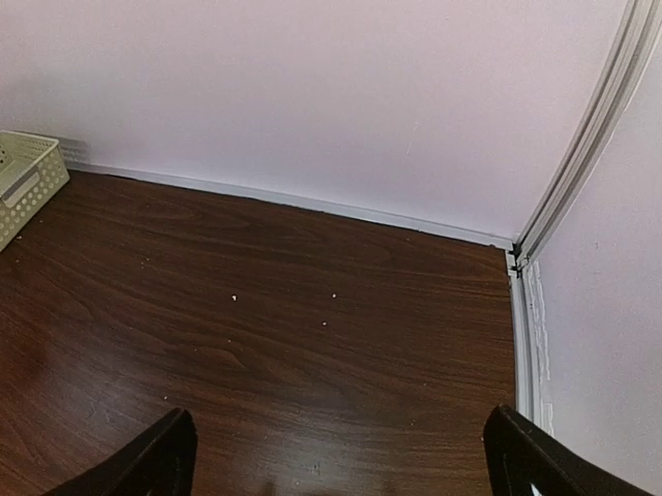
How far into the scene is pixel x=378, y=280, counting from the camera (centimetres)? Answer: It's 41.2 centimetres away.
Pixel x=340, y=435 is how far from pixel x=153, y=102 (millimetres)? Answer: Close to 495 millimetres.
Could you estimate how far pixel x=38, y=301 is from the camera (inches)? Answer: Approximately 13.7 inches.
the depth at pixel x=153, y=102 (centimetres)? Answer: 43.9 centimetres from the camera.
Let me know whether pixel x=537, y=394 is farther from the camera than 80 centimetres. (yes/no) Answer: No
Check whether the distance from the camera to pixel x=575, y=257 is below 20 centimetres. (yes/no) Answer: No
